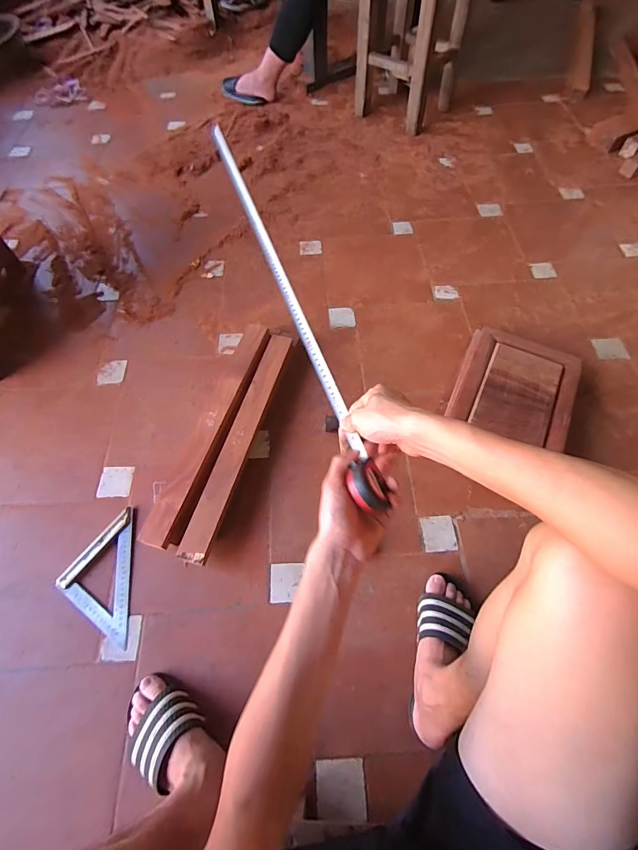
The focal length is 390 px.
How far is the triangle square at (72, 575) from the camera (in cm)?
73.8
